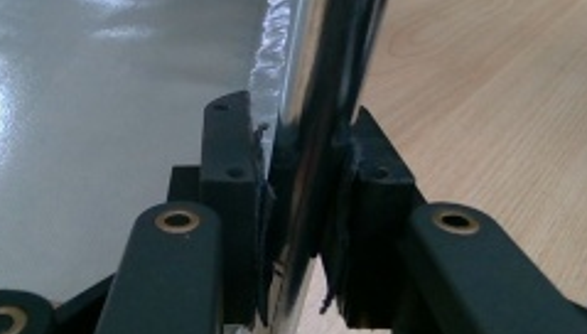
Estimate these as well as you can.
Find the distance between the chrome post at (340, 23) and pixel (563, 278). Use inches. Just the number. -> 6.4
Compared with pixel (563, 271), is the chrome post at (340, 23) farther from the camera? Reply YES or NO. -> NO
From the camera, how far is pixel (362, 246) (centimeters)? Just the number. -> 8.4
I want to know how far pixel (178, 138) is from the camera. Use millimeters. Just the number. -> 221
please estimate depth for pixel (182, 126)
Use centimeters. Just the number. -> 22.8
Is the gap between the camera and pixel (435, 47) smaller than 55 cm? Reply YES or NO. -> YES
